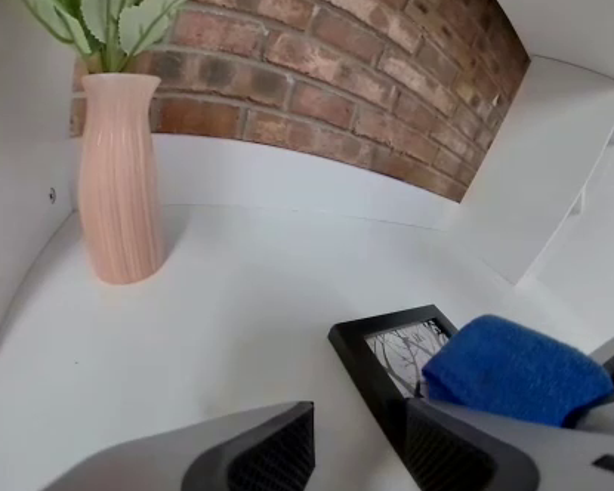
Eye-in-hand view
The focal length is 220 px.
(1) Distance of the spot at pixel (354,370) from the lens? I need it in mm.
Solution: about 113 mm
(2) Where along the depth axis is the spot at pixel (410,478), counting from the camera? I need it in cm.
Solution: about 6.5 cm
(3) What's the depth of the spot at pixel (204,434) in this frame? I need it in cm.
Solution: about 6.4 cm
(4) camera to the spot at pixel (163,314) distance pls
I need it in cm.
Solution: about 13.2 cm
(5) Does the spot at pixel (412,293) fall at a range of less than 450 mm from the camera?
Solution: yes
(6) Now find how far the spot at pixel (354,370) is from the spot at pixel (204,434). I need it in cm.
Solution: about 8.3 cm
